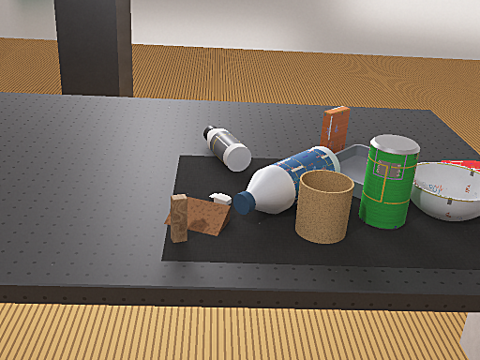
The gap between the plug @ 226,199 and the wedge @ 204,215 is 3.4 centimeters.
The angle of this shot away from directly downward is 65 degrees.
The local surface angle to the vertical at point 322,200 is 1 degree.
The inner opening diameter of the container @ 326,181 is 6.7 centimeters.
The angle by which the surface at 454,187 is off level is 50 degrees.
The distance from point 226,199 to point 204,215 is 6.3 centimeters.
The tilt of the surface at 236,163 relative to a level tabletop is 90 degrees.
